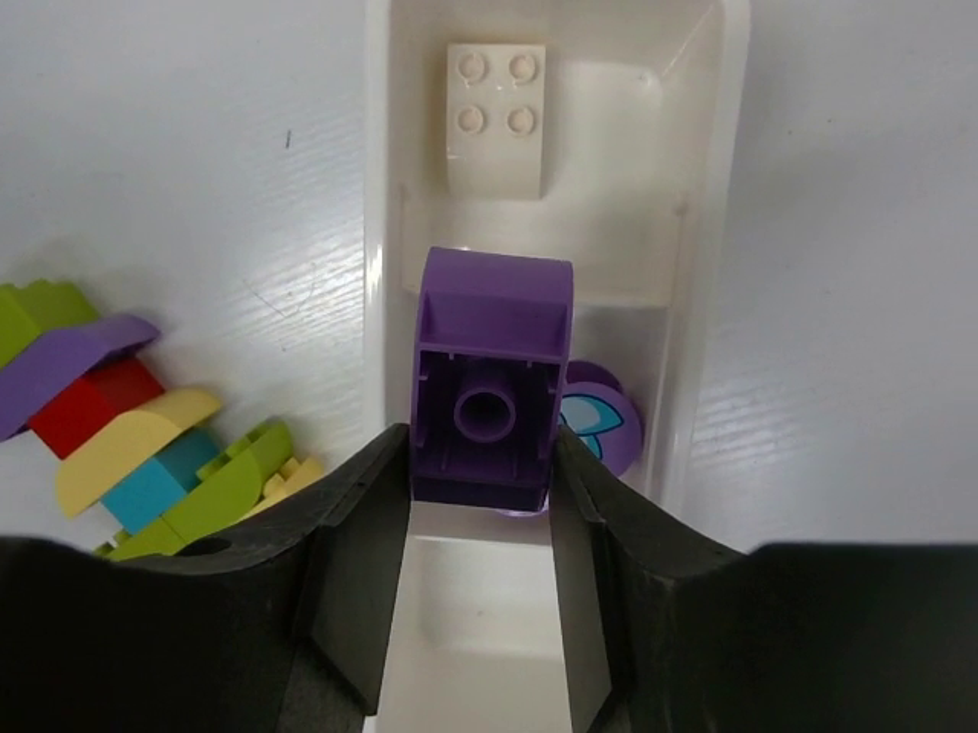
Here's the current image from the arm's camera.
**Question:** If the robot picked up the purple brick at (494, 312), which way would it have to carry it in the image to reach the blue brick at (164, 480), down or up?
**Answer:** down

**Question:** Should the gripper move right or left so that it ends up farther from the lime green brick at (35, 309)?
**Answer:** right

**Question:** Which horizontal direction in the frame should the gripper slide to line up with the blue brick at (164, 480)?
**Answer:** left

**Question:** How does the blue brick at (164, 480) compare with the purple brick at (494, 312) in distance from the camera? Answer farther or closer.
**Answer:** farther

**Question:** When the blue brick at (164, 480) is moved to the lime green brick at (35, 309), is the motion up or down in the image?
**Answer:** up

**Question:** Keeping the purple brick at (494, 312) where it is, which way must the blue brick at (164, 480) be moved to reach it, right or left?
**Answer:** right

